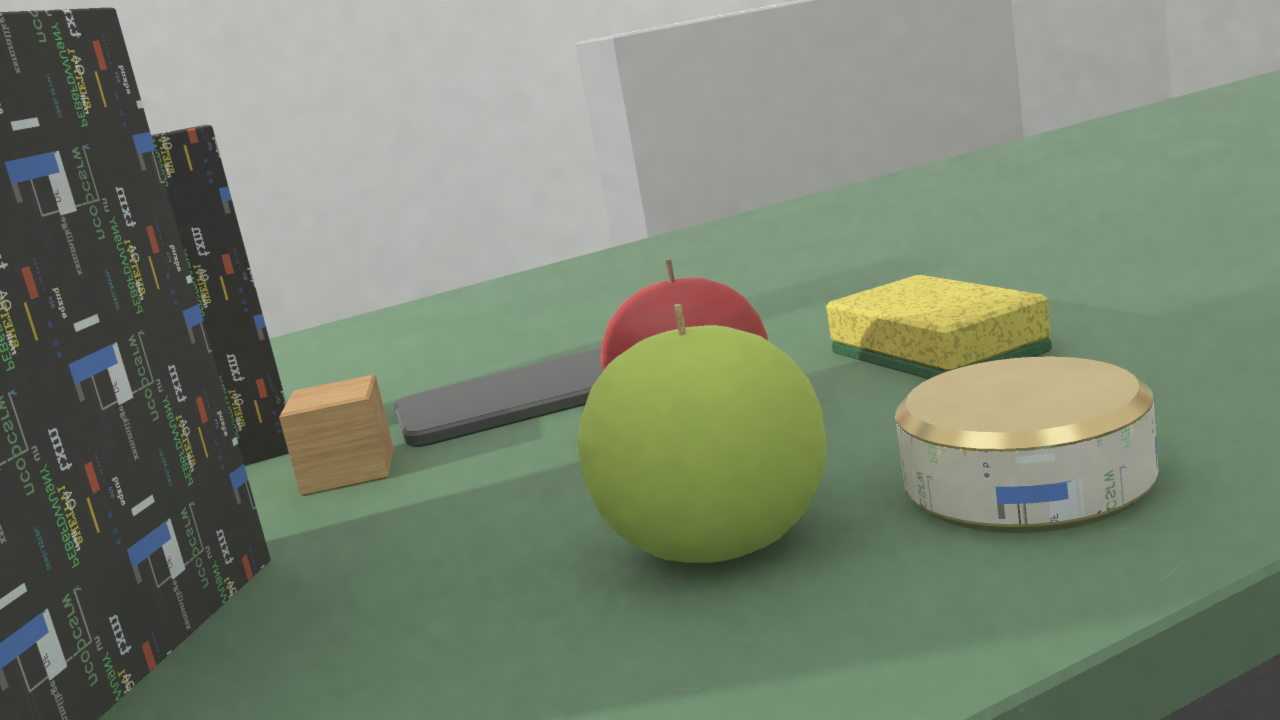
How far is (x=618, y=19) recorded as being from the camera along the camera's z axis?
283.5 centimetres

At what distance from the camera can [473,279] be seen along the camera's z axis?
9.497 feet

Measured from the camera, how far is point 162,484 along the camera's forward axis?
42.5 cm

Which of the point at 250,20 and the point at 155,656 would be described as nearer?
the point at 155,656

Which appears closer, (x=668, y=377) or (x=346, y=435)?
(x=668, y=377)

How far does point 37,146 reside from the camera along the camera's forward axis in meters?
0.38

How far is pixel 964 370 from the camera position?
1.479 feet

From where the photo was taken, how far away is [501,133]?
283.3cm

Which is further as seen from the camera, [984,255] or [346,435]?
[984,255]

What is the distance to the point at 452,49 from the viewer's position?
2767 millimetres

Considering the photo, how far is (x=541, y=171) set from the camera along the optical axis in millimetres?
2873

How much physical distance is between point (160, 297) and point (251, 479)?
0.18m

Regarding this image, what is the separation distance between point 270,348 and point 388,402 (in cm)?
9.2

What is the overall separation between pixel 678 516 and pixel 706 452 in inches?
0.91

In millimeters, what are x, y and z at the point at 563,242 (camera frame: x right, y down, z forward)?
(-184, -283, 2923)

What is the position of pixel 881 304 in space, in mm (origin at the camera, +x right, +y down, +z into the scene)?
(118, -27, 594)

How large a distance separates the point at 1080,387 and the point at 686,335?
0.444ft
